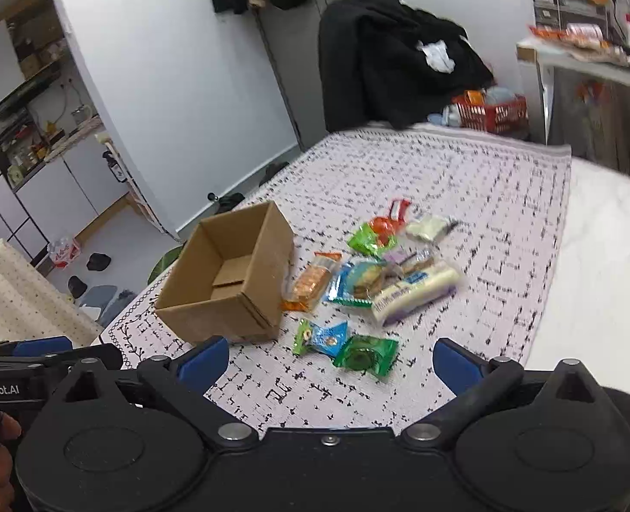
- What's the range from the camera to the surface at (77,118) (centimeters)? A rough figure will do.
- 199 centimeters
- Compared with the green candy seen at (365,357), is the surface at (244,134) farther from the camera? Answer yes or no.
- yes
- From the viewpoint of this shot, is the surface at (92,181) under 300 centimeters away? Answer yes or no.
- yes
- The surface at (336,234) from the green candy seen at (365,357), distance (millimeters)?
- 252 millimeters
